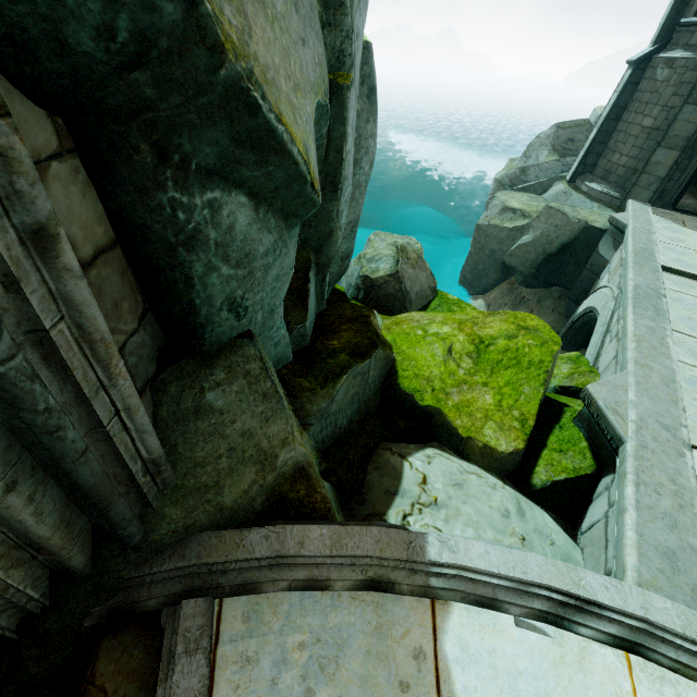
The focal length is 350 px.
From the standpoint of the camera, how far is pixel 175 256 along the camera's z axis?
6.57 ft

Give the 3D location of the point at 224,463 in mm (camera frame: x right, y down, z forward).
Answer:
(-1038, 965, 2928)

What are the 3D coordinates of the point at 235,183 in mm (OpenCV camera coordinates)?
(-662, -969, 2047)

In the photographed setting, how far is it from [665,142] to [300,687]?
16853 millimetres

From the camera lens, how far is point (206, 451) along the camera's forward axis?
9.22 feet

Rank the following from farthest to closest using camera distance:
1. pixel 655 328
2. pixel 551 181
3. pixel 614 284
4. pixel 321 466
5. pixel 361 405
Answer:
pixel 551 181 > pixel 614 284 > pixel 655 328 > pixel 361 405 > pixel 321 466

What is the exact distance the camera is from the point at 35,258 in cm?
141

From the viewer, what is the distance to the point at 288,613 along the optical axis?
268 cm

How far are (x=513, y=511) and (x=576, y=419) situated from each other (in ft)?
6.25

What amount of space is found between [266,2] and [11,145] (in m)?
1.43

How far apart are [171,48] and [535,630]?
13.9ft

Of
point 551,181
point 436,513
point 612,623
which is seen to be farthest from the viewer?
point 551,181

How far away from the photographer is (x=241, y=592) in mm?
2717

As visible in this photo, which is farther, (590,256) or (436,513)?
(590,256)

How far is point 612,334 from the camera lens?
23.2ft

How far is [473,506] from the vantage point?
4023 millimetres

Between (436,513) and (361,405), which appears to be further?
(361,405)

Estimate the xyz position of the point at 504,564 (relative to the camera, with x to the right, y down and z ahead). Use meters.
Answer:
(1.30, 1.80, 2.90)

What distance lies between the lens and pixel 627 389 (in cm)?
478

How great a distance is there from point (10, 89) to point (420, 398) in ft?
15.0

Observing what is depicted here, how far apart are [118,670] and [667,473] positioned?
17.5 ft

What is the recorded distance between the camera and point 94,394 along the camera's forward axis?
6.08ft

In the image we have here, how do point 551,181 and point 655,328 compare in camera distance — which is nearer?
point 655,328
